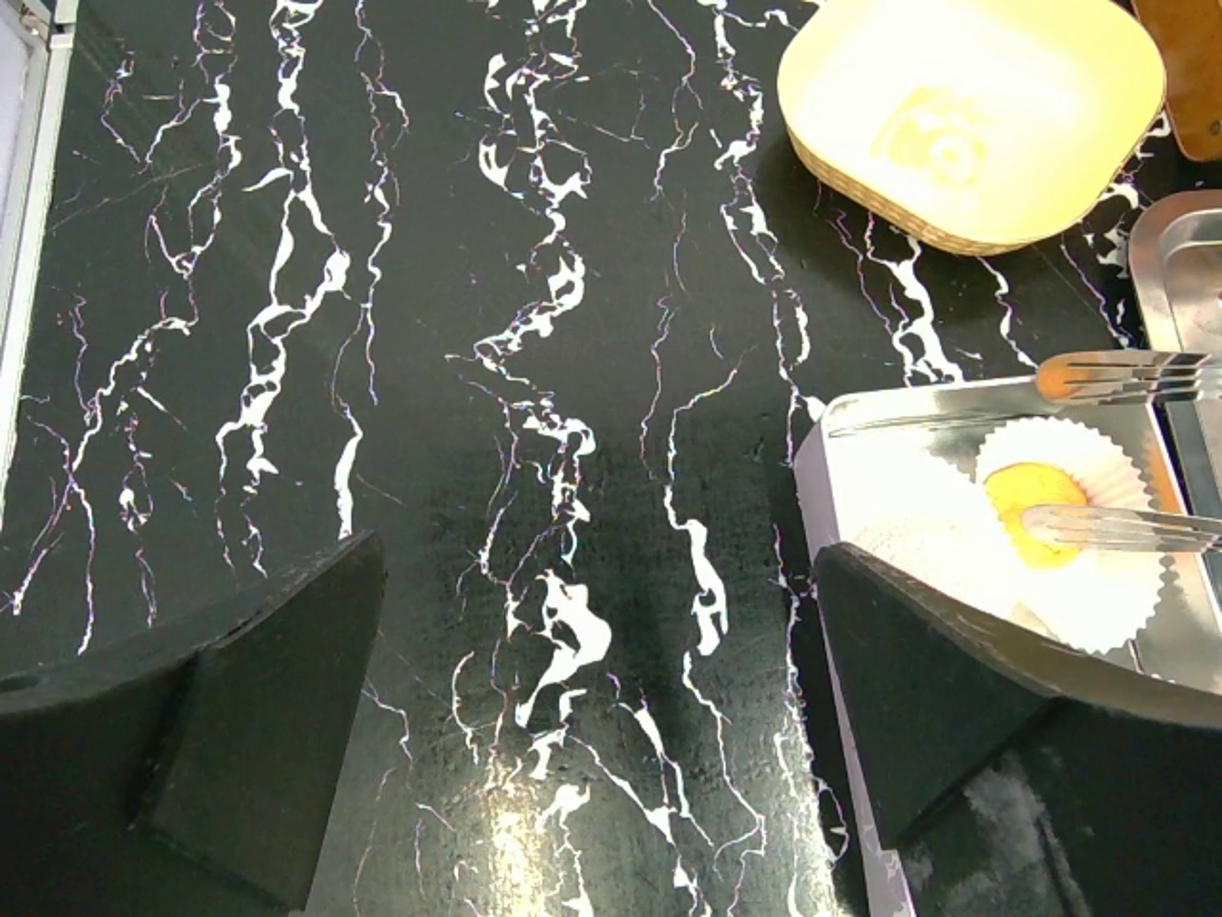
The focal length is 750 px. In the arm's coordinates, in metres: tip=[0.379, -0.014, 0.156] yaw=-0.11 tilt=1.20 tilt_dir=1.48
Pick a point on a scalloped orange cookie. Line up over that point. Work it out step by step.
Scalloped orange cookie: pixel (1024, 486)
Going straight down, the gripper lands at: (622, 641)
Gap right in the picture ≈ 0.154 m
Gap up in the picture ≈ 0.057 m
Picture right, in the arm's axes = (cos(yaw), sin(yaw)) = (cos(-0.11), sin(-0.11)) = (0.994, -0.110)
Picture up, in the arm's axes = (-sin(yaw), cos(yaw)) = (0.110, 0.994)
Move = gap right · picture right + gap up · picture up = 0.154 · (0.994, -0.110) + 0.057 · (0.110, 0.994) = (0.159, 0.040) m
New position = tip + move = (0.379, -0.014) + (0.159, 0.040) = (0.538, 0.026) m
Distance to move = √(0.159² + 0.040²) = 0.164 m
Already lined up (within 0.02 m)? 0.164 ≥ 0.02, so no
